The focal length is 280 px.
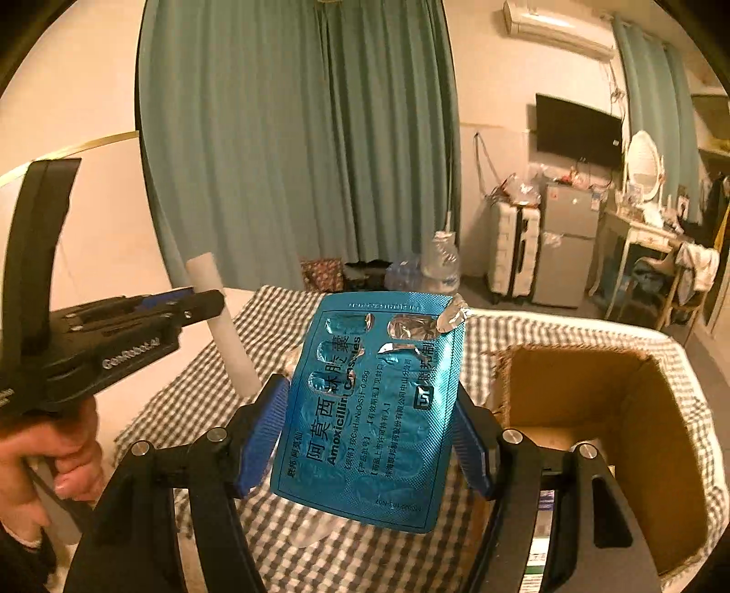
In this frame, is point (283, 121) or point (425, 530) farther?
point (283, 121)

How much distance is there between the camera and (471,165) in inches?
66.62

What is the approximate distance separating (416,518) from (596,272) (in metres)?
2.312

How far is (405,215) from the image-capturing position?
81.75 inches

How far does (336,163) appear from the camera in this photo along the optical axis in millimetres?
1960

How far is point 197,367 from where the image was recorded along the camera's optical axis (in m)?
0.491

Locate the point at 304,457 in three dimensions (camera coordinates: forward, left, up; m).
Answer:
(0.096, 0.023, -0.058)

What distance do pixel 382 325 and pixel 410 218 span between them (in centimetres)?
211.1

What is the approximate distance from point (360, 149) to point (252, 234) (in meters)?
1.192

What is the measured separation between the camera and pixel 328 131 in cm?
178.7

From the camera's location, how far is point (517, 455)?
0.062 m

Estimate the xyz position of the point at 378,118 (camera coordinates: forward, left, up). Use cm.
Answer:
(174.6, -10.7, 138.2)

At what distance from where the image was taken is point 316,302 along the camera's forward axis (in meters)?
0.622

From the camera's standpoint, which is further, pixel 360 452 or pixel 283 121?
pixel 283 121

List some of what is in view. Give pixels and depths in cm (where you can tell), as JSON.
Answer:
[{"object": "box", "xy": [638, 434]}, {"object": "blue pill sheet", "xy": [369, 411], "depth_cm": 9.7}]

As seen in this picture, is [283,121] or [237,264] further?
[283,121]

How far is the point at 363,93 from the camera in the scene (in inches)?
65.93

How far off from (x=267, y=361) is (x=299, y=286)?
1160mm
